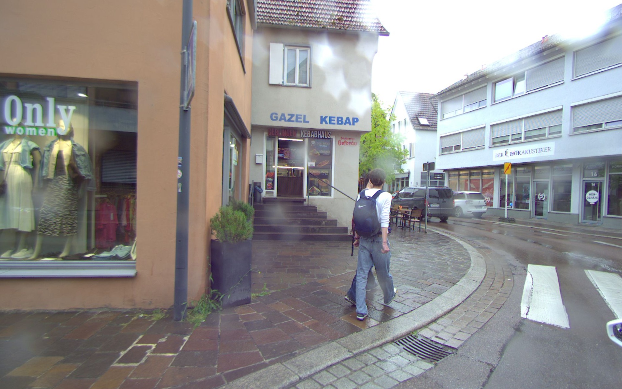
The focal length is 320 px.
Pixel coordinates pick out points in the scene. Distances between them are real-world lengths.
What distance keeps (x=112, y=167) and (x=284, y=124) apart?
5.28 m

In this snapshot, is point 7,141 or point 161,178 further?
point 7,141

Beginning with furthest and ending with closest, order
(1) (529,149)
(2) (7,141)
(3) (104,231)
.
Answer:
(1) (529,149)
(3) (104,231)
(2) (7,141)

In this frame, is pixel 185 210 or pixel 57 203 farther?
pixel 57 203

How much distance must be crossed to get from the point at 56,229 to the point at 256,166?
22.9ft

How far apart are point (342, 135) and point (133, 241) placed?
28.3 feet

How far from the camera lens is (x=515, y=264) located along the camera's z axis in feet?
23.6

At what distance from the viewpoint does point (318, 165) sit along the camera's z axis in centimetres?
1136

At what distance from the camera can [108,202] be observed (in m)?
5.29

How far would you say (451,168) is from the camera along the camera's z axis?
25.7 meters

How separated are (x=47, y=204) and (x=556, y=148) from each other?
69.1ft

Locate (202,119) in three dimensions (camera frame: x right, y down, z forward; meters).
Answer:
(-1.34, -0.91, 3.87)

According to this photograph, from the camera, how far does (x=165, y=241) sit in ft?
12.7

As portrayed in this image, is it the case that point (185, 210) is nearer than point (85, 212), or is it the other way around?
point (185, 210)

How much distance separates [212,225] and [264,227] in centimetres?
513

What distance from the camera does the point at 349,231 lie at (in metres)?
3.85

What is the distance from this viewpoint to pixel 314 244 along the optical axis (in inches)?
357

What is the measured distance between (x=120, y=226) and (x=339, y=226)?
13.9 feet

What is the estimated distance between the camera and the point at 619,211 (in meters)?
18.2

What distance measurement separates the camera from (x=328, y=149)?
11280 mm

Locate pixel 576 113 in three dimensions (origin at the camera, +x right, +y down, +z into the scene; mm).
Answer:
(13417, -4089, 16264)

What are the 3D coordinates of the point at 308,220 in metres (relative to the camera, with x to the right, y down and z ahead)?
(-0.15, 0.67, 9.52)

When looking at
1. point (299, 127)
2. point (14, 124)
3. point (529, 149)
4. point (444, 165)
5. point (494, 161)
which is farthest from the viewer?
point (444, 165)
